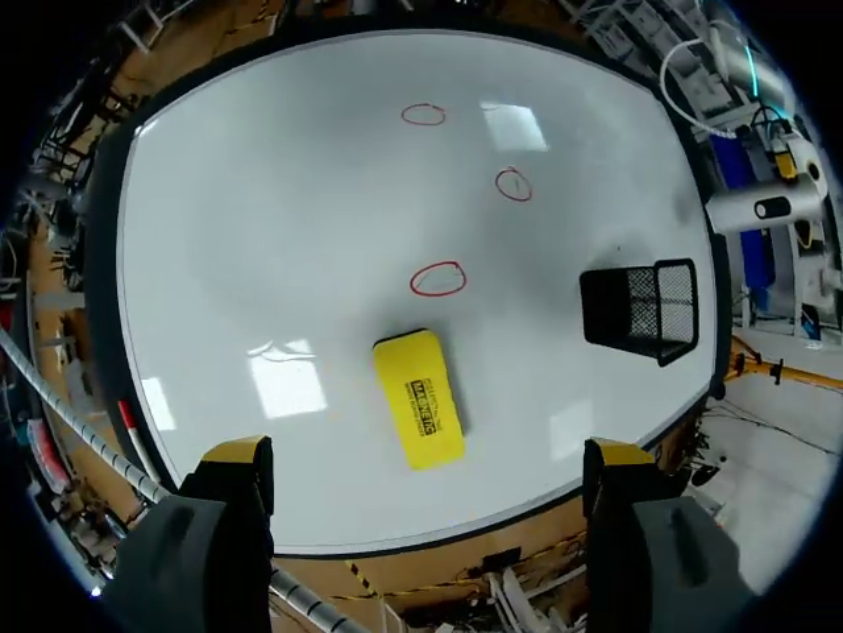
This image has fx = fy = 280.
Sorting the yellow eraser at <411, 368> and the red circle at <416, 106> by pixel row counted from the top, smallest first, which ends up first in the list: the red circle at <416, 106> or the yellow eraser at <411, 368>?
the red circle
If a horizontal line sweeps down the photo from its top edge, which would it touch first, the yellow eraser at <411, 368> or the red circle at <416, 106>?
the red circle
